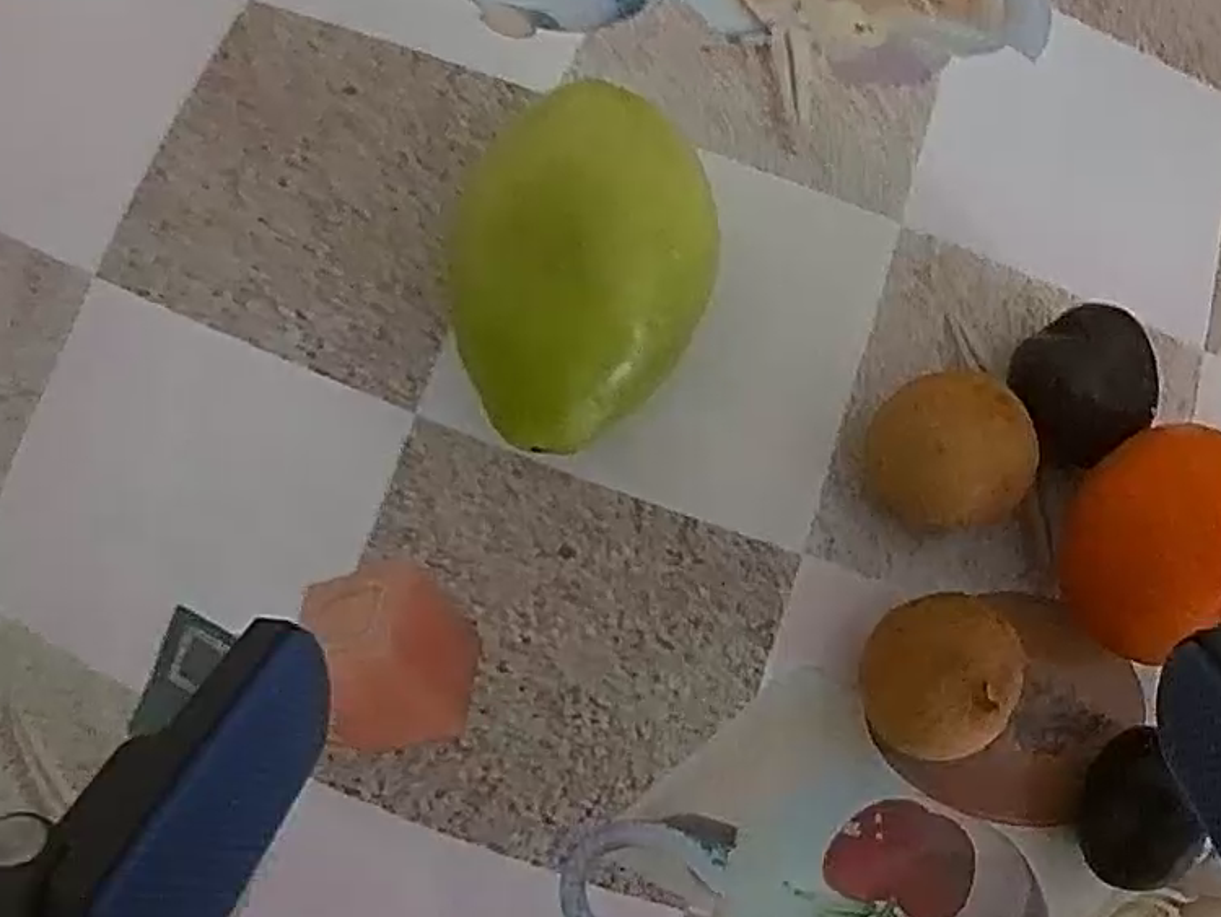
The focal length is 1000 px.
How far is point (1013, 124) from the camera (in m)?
0.187
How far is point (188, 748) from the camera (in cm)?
7.5
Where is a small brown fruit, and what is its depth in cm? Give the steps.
Position in the image: (951, 451)
Opposite edges: (858, 467), (1036, 434)
Size in pixels = sqrt((1036 - 858)^2 + (467 - 434)^2) = 181 px
Real size ≈ 2.8 cm
Depth = focal length * real size / size in pixels = 1000 * 2.8 / 181 = 15.5 cm
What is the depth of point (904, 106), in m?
0.184
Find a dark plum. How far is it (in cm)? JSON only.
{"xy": [1081, 386], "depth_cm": 15.4}
